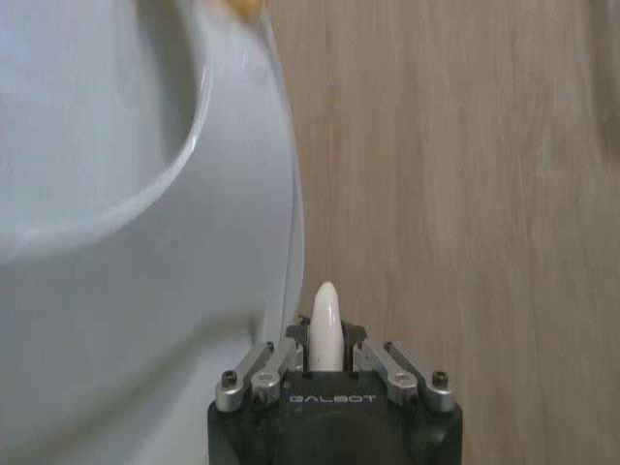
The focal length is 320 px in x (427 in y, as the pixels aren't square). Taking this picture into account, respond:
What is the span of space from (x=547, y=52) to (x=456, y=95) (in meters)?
0.11

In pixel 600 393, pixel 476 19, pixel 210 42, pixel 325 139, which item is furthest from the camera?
pixel 325 139

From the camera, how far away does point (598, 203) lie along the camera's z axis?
1.192ft

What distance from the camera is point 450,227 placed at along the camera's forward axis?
44.9 centimetres

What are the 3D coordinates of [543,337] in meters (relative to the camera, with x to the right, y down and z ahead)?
(0.285, 0.091, 0.382)

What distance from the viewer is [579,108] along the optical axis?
379 mm

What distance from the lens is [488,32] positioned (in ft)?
1.44

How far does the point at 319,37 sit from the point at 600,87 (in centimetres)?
42.8

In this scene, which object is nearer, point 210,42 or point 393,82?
point 210,42

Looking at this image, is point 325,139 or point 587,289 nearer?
point 587,289

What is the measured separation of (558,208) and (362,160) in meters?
0.27

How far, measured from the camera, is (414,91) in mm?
491

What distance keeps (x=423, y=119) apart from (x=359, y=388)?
42.3 centimetres

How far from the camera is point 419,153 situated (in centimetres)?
48.0

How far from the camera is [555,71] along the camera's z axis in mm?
394

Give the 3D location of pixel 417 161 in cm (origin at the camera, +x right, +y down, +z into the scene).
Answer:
(16.1, -8.9, 48.2)

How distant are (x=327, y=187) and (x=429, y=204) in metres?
0.18

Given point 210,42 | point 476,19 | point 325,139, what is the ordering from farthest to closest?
point 325,139 > point 476,19 > point 210,42

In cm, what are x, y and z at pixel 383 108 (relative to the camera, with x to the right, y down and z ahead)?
(11.7, -16.0, 51.7)

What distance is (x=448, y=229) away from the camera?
451mm

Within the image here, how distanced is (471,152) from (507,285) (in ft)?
0.47

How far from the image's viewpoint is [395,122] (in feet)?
1.65
